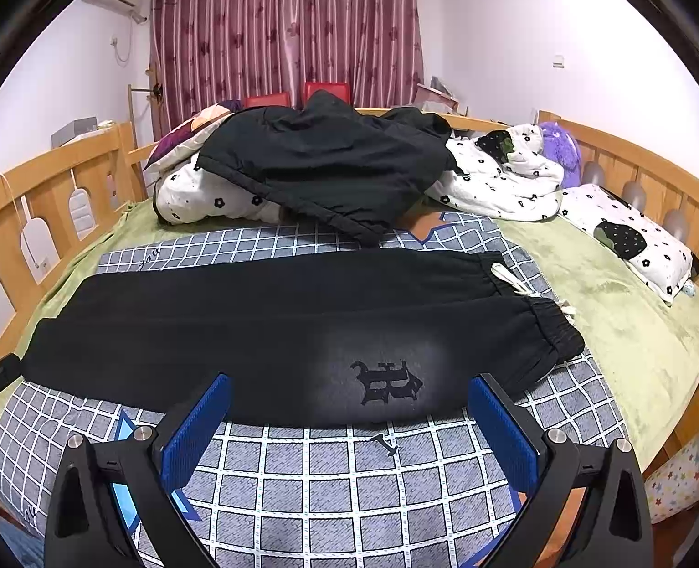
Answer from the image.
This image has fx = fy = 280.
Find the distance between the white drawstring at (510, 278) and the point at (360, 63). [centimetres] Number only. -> 233.5
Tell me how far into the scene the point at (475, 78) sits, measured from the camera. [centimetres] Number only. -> 154.3
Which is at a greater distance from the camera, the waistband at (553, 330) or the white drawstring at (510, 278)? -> white drawstring
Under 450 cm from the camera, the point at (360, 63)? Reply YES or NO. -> YES
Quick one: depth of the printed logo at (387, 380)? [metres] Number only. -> 0.276
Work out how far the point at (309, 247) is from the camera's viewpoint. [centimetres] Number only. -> 54.7
